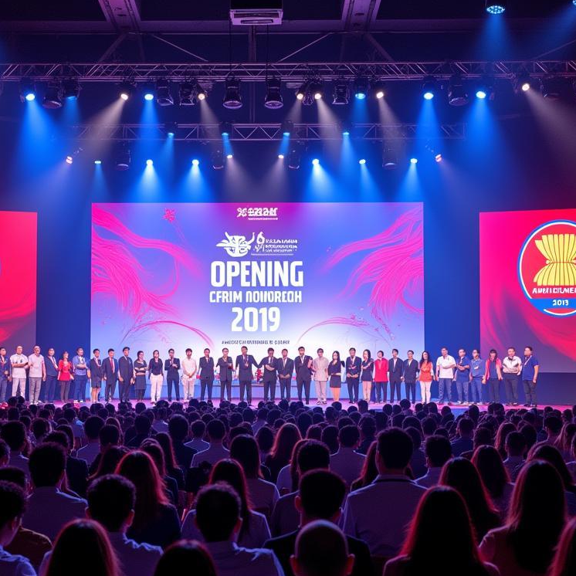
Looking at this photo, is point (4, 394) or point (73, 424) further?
point (4, 394)

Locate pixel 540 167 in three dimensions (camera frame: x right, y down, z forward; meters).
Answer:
(6.54, -3.10, 20.46)

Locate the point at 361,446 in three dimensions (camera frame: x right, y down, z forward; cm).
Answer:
(84, 181, 873)

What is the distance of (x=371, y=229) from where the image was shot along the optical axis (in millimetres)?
21494

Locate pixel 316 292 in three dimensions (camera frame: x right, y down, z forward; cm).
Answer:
(77, 12, 2131)

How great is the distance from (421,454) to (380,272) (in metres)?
14.4

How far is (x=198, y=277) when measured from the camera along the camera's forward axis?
21.2 meters

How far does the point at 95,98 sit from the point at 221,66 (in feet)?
16.0

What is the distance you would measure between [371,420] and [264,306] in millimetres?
13097

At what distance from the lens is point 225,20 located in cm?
1743

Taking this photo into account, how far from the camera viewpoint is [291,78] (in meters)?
17.1

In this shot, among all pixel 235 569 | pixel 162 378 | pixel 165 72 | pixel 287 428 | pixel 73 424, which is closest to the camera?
pixel 235 569

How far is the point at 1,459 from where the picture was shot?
5.53m

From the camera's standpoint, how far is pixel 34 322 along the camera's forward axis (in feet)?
66.3

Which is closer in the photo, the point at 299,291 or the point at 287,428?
the point at 287,428

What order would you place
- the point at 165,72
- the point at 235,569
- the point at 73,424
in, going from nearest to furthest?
the point at 235,569, the point at 73,424, the point at 165,72

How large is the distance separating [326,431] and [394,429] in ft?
8.55

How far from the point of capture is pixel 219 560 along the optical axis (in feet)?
9.75

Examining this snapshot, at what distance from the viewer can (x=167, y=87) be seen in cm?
1712

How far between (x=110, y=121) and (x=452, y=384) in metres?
11.6

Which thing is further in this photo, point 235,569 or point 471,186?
point 471,186

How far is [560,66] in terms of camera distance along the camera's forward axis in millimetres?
18495

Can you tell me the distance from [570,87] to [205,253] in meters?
10.3
